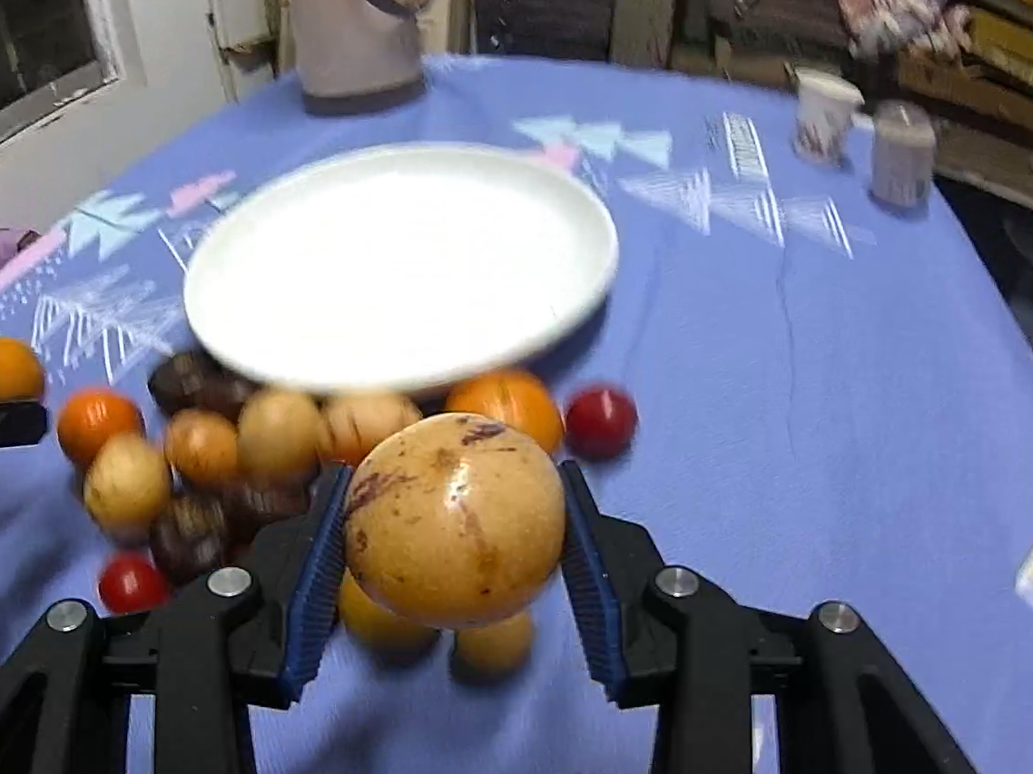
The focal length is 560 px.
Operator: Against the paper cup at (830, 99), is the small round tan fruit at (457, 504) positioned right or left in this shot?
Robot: Left
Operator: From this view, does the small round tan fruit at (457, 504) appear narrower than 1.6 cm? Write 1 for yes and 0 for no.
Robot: 0
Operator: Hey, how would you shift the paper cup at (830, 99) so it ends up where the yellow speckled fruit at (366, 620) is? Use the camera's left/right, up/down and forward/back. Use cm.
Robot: 39.4 cm left, 32.3 cm down and 24.8 cm back
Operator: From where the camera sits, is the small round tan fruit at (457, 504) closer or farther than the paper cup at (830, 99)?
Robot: Closer
